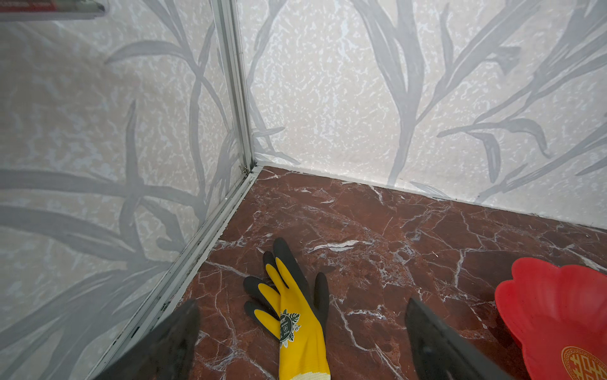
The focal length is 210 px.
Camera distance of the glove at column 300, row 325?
Approximately 0.261m
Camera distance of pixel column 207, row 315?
Approximately 0.304m
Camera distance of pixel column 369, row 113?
Approximately 0.467m
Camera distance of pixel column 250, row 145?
Approximately 0.573m
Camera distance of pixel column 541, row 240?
Approximately 0.420m
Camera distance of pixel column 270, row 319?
Approximately 0.285m
